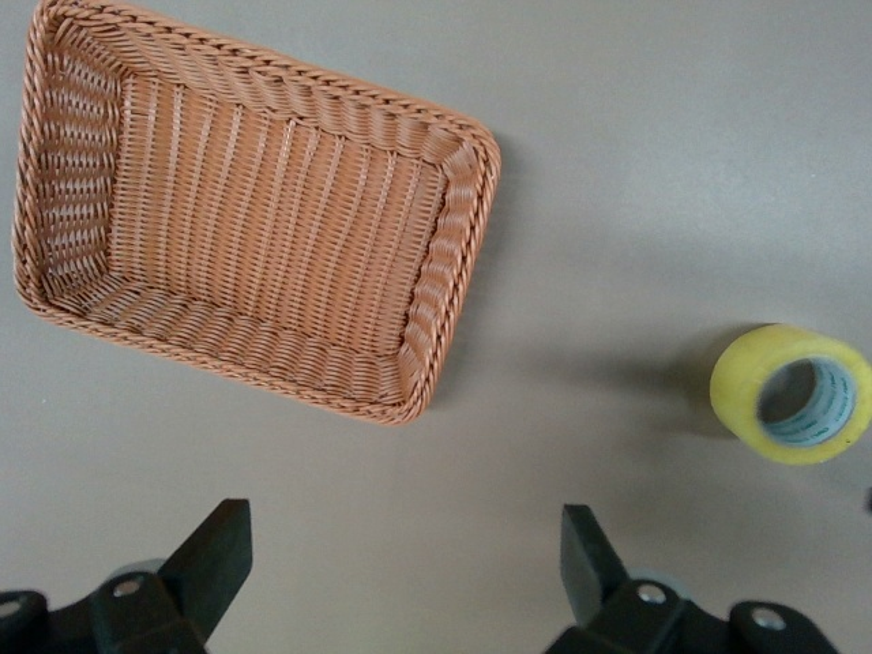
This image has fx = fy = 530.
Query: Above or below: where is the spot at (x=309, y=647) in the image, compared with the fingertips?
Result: Below.
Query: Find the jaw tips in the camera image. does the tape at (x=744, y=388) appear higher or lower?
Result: Higher.
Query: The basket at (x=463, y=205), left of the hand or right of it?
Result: Right.
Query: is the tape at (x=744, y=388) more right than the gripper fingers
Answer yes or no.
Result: Yes.
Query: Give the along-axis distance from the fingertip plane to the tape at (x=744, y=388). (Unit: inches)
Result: 10.7 inches.
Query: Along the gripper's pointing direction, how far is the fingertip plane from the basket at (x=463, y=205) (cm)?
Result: 25.4 centimetres.
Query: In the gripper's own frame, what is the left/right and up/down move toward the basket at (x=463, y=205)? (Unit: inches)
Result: Right: 1.1 inches, up: 5.5 inches.
